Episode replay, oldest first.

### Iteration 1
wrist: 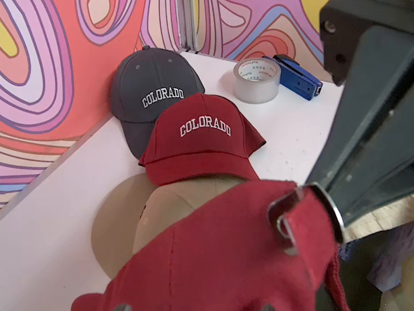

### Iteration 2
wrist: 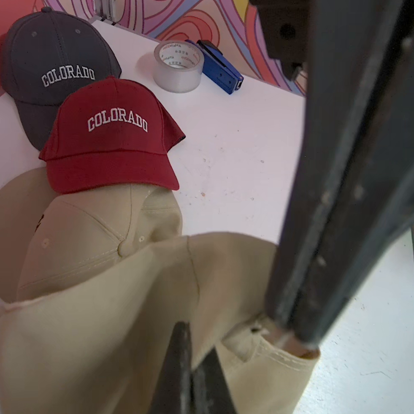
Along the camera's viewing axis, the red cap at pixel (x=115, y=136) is 36.0 cm out.
